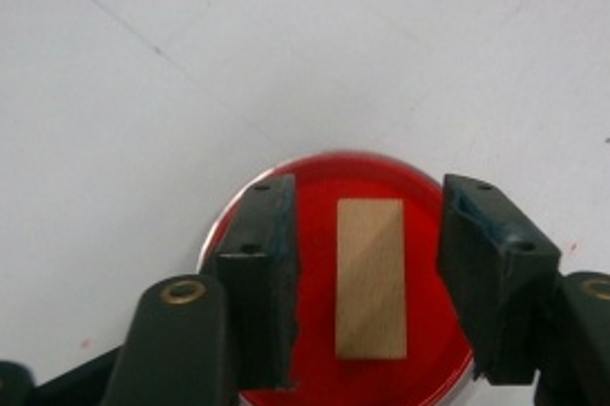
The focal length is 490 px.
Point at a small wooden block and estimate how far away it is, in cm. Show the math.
Location: (372, 286)
Opposite edges: (370, 199), (370, 358)
Size in pixels = 358 - 199 = 159 px
Actual size ≈ 3.3 cm
Distance = focal length · actual size / size in pixels = 490 · 3.3 / 159 = 10.2 cm
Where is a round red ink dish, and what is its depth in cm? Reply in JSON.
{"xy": [358, 400], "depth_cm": 12.2}
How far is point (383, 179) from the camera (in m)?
0.14
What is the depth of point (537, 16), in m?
0.17
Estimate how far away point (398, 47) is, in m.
0.16
